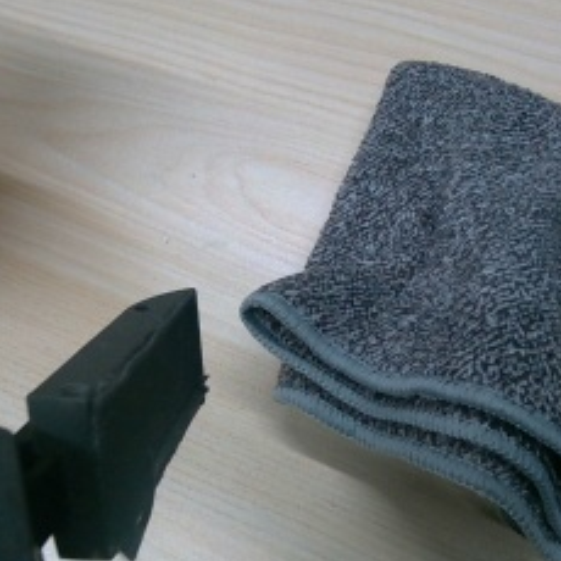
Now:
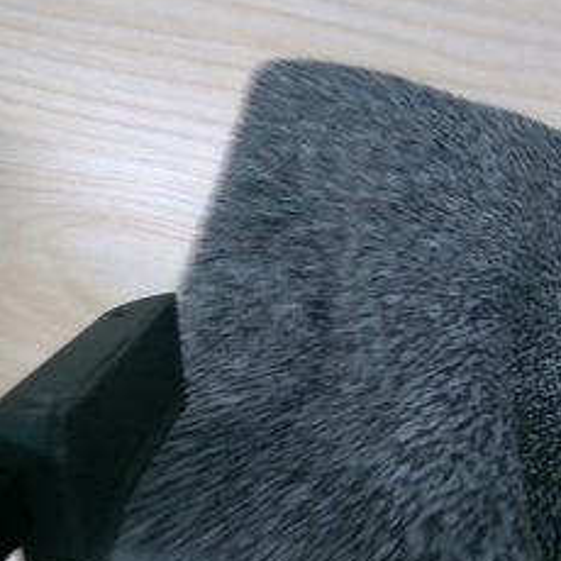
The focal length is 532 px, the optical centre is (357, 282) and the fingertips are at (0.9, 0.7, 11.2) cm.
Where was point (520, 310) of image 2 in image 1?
out of view
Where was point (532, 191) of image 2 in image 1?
out of view
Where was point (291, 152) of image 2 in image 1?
[417, 120]
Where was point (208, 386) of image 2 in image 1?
[351, 256]
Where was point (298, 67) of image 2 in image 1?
[425, 66]
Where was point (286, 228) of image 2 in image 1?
[409, 166]
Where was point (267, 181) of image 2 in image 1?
[398, 135]
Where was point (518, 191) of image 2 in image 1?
out of view
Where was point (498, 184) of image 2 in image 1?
[558, 149]
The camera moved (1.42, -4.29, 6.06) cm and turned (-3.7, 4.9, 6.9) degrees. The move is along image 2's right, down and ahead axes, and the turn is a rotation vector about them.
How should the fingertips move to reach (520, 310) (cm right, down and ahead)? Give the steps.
In image 1: out of view, so can't triangulate
Depth by eye ≈ 11.9 cm
Right of the camera = (x − centre x) × depth / focal length = (520 − 357) × 11.9 / 532 = 3.6 cm
Down from the camera = (y − centre y) × depth / focal length = (310 − 282) × 11.9 / 532 = 0.6 cm
From the fingertips = (right, down, depth) − fingertips = (3.6, 0.6, 11.9) − (0.9, 0.7, 11.2) = (2.7, -0.1, 0.7) cm
Between the fingers? maybe
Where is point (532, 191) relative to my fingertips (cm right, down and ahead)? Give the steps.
In image 1: out of view, so can't triangulate
Depth by eye ≈ 13.1 cm
Right of the camera = (x − centre x) × depth / focal length = (532 − 357) × 13.1 / 532 = 4.3 cm
Down from the camera = (y − centre y) × depth / focal length = (191 − 282) × 13.1 / 532 = -2.2 cm
From the fingertips = (right, down, depth) − fingertips = (4.3, -2.2, 13.1) − (0.9, 0.7, 11.2) = (3.4, -2.9, 1.9) cm
Between the fingers? no
